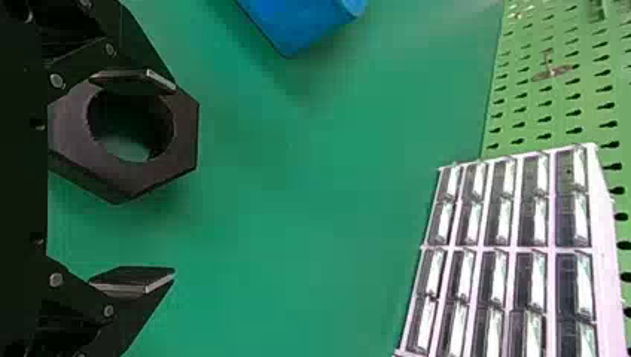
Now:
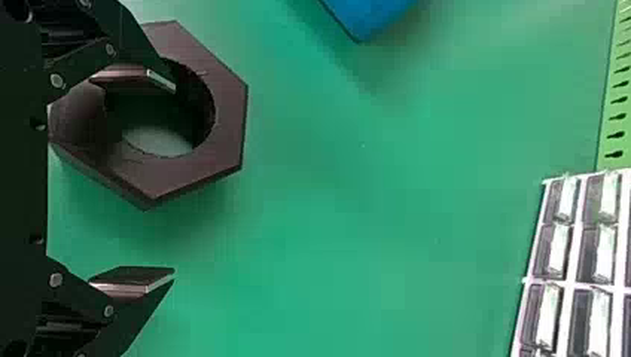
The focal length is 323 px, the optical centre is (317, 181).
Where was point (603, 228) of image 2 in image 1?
[474, 204]
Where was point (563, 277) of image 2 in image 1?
[447, 243]
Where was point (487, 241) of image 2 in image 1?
[393, 218]
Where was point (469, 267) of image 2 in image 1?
[378, 238]
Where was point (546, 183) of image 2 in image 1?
[440, 170]
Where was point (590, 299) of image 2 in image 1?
[462, 257]
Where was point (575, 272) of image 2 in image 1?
[455, 239]
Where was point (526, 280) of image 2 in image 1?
[422, 247]
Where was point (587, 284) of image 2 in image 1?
[461, 247]
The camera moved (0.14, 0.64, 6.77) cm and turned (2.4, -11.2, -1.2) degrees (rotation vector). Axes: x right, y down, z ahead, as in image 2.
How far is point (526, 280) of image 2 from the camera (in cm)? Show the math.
Same point in image 1: (422, 247)
Lens distortion: small
Corrected for the turn = (422, 247) rotated by (-2.4, 11.2, 1.2) degrees = (497, 271)
Disparity in x = 497 - 526 = -29 px
Pixels from centre = 497 - 317 = 180 px
Depth = (focal length * move right - pixels from centre * move ahead) / disparity = (323 * 0.14 - 180 * 6.77) / (-29) = (45.22 - 1218.6) / (-29) = -1173.38 / (-29) = 40.5 cm
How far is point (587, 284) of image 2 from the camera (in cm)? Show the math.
Same point in image 1: (461, 247)
Lens distortion: small
Corrected for the turn = (461, 247) rotated by (-2.4, 11.2, 1.2) degrees = (545, 274)
Disparity in x = 545 - 587 = -42 px
Pixels from centre = 545 - 317 = 228 px
Depth = (focal length * move right - pixels from centre * move ahead) / disparity = (323 * 0.14 - 228 * 6.77) / (-42) = (45.22 - 1543.56) / (-42) = -1498.34 / (-42) = 35.7 cm
